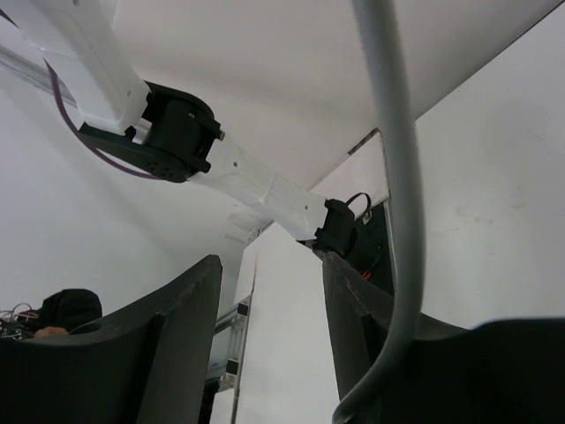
What distance separates the point at <135, 252> from the camera (inches)? Just the number.
=> 51.1
What distance separates the point at <146, 322> from the camera (inches)? Just the number.
=> 3.0
What distance separates the point at <312, 38> from the camera (inches)? Just the number.
=> 24.9
